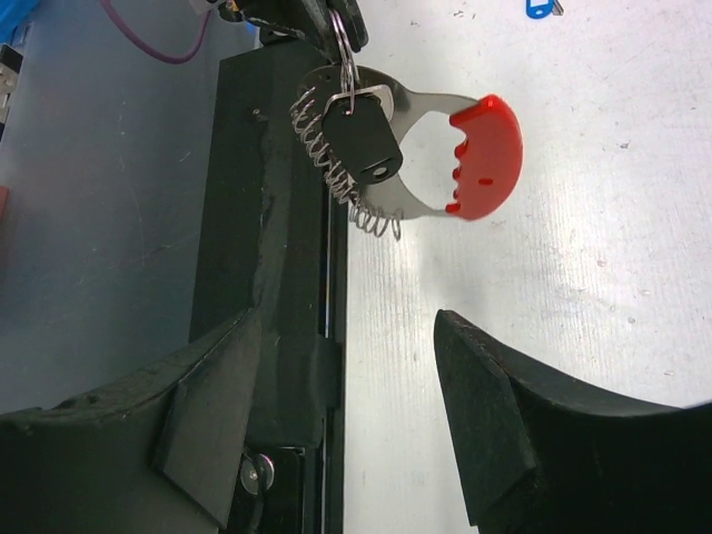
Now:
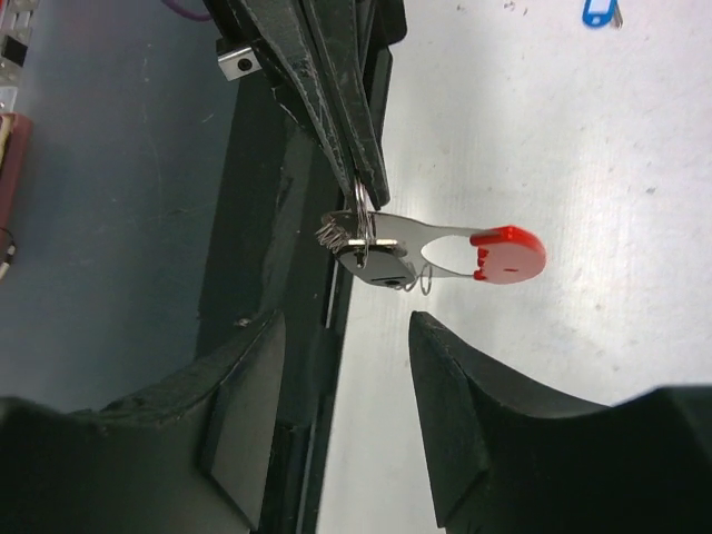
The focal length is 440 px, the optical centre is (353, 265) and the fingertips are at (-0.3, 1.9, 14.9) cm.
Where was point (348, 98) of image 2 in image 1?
out of view
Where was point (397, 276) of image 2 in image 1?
[385, 160]
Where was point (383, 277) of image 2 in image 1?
[371, 166]
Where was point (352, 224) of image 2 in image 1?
[333, 85]
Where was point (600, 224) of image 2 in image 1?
[583, 184]
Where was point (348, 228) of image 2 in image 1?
[330, 89]
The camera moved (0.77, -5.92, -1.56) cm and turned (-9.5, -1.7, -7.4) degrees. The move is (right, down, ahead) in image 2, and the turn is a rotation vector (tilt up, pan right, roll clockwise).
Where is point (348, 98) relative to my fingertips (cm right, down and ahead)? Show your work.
Same point in image 1: out of view, so can't triangulate
Estimated depth ≈ 12.9 cm
Right of the camera = (x − centre x) × depth ÷ focal length = (348 − 353) × 12.9 ÷ 440 = -0.1 cm
Down from the camera = (y − centre y) × depth ÷ focal length = (98 − 265) × 12.9 ÷ 440 = -4.9 cm
From the fingertips = (right, down, depth) − fingertips = (-0.1, -4.9, 12.9) − (-0.3, 1.9, 14.9) = (0.2, -6.8, -2.0) cm
Between the fingers? no
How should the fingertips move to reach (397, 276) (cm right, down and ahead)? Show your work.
Same point in image 1: (385, 160)
Lens distortion: small
With the camera's turn undone = (385, 160) rotated by (9.5, 1.7, 7.4) degrees = (419, 85)
Disparity in y = 85 − 276 = -191 px
Pixels from centre = 85 − 265 = -180 px
Depth = (focal length × move down − pixels from centre × move ahead) ÷ disparity = (440 × (-5.92) − (-180) × (-1.56)) ÷ (-191) = (-2604.8 − 280.8) ÷ (-191) = -2885.6 ÷ (-191) = 15.1 cm
Right of the camera = (x − centre x) × depth ÷ focal length = (397 − 353) × 15.1 ÷ 440 = 1.5 cm
Down from the camera = (y − centre y) × depth ÷ focal length = (276 − 265) × 15.1 ÷ 440 = 0.4 cm
From the fingertips = (right, down, depth) − fingertips = (1.5, 0.4, 15.1) − (-0.3, 1.9, 14.9) = (1.8, -1.5, 0.2) cm
Between the fingers? maybe
